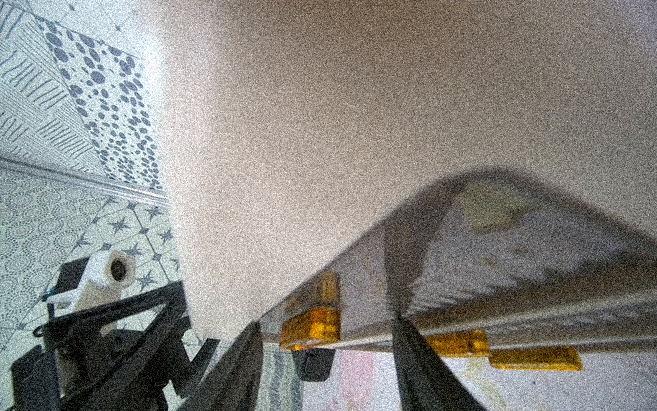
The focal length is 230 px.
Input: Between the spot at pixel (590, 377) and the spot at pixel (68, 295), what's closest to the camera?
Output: the spot at pixel (590, 377)
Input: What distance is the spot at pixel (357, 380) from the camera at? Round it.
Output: 38 cm
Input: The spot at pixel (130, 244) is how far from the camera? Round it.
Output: 60 cm
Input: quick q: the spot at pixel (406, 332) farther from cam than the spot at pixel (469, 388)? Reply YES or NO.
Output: NO
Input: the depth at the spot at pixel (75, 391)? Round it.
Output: 13 cm
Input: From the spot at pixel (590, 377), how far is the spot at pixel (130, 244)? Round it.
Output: 81 cm
